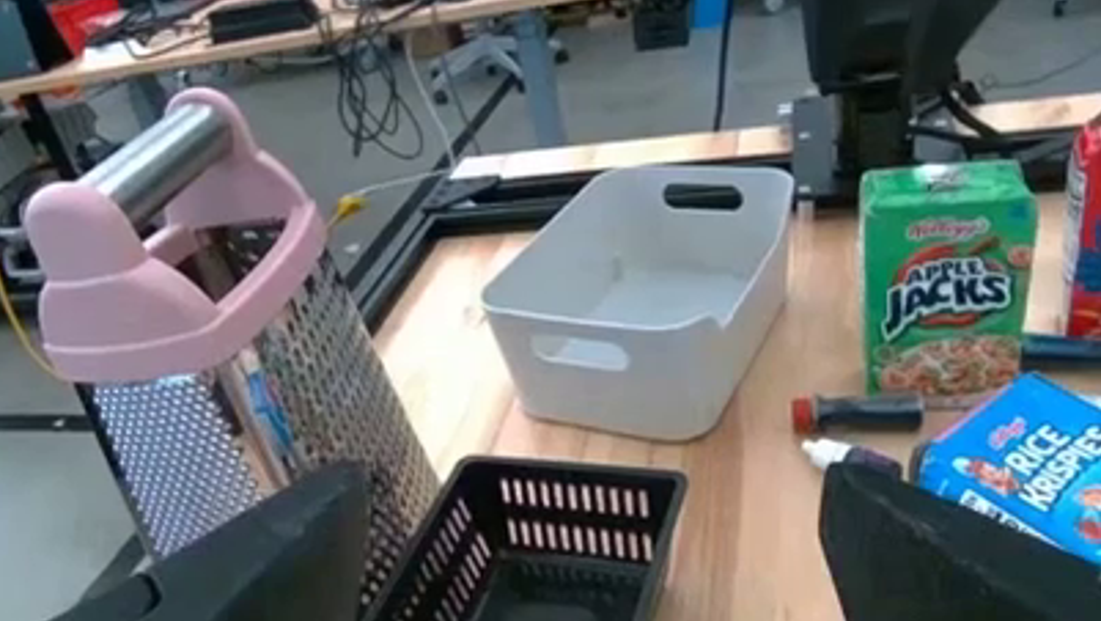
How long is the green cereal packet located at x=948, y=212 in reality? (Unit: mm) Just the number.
119

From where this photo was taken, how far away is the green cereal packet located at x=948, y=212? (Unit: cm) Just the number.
41.8

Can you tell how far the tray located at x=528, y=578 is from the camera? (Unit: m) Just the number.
0.431

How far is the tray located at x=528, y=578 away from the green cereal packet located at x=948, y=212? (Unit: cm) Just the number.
26.5

